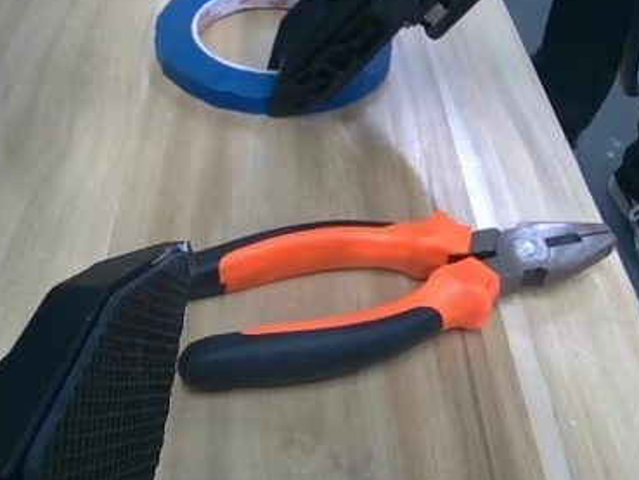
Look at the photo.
the surface at (104, 172) distance from viewpoint (cm) = 26.9
distance from camera to the surface at (219, 288) (cm) = 23.0
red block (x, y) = Can't see any red block
